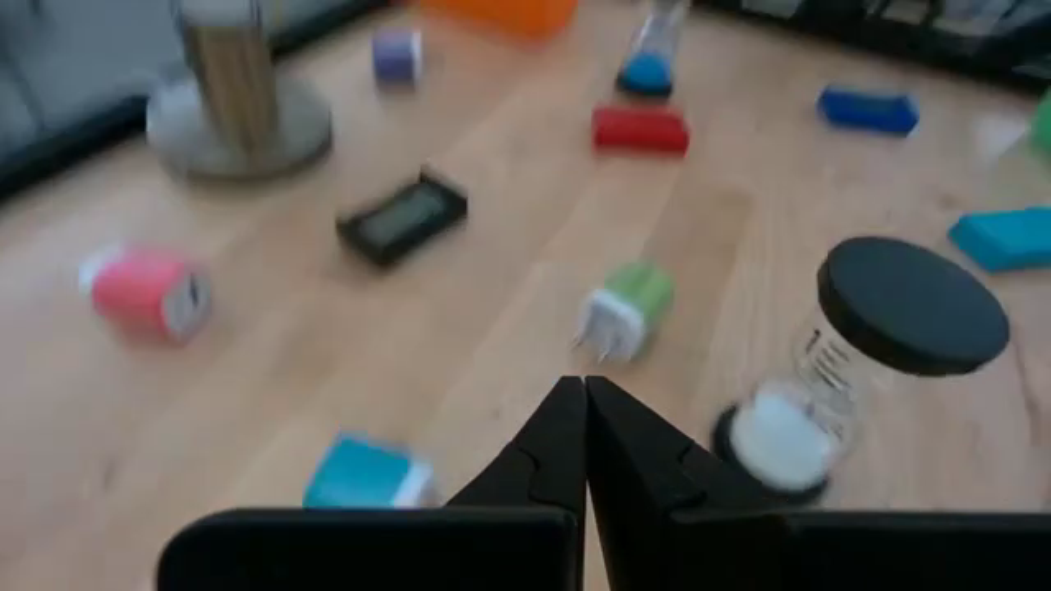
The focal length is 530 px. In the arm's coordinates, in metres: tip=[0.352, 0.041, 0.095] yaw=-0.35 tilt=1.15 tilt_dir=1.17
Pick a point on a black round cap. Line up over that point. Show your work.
Black round cap: pixel (910, 309)
Where the gripper would land: (529, 571)
Offset right in the image ~ 0.087 m
Offset up in the image ~ 0.030 m
Image right, in the arm's axes = (cos(yaw), sin(yaw)) = (cos(-0.35), sin(-0.35)) = (0.939, -0.343)
Image up, in the arm's axes = (-sin(yaw), cos(yaw)) = (0.343, 0.939)
Move = offset right * image right + offset up * image up = 0.087 * (0.939, -0.343) + 0.030 * (0.343, 0.939) = (0.092, -0.002) m
New position = tip + move = (0.352, 0.041) + (0.092, -0.002) = (0.444, 0.039) m
Distance to move = sqrt(0.092**2 + (-0.002)**2) = 0.092 m
Already lined up (within 0.02 m)? 0.092 >= 0.02, so no
